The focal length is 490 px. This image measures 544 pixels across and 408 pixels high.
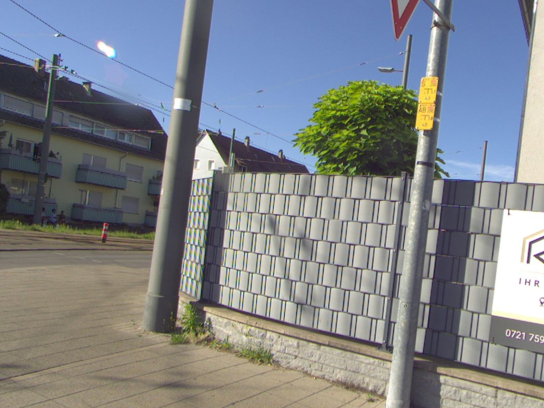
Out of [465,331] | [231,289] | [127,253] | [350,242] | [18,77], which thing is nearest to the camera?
[465,331]

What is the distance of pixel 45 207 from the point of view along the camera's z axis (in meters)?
37.7

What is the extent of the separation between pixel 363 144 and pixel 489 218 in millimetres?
2633

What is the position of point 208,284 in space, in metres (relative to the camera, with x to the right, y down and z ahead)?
(-0.70, 0.89, 5.70)

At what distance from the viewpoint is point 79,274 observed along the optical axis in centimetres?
1009

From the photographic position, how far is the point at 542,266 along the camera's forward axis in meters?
3.38

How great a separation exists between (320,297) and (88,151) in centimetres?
4059

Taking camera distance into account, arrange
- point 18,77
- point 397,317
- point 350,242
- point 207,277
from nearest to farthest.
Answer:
point 397,317
point 350,242
point 207,277
point 18,77

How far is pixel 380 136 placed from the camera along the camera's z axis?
6.06 metres

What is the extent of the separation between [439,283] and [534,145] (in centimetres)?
501

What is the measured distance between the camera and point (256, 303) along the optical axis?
5041 millimetres

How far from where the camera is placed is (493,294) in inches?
141

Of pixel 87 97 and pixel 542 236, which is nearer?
pixel 542 236

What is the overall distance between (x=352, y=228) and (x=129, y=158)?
42970 millimetres

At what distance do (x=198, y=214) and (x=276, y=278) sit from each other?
1.79 m

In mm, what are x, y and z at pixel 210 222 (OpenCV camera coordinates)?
(-689, 211, 5871)

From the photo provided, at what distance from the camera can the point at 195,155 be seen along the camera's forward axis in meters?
5.64

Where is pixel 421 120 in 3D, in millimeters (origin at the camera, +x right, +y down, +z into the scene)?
(1176, -634, 3780)

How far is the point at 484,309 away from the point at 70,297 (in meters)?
5.76

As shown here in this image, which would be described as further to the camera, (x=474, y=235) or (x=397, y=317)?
(x=397, y=317)

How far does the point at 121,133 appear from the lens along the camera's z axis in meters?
44.9

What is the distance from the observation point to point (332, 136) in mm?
6586

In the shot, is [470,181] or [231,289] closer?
[470,181]
